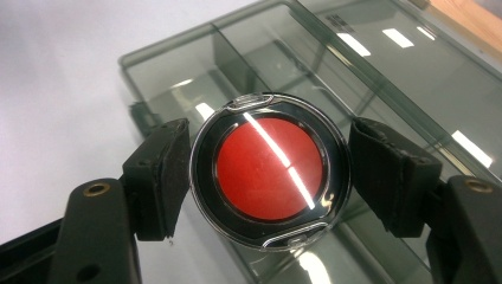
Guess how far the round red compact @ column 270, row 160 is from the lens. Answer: 0.087 metres
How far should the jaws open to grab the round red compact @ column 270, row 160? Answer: 0.054 metres
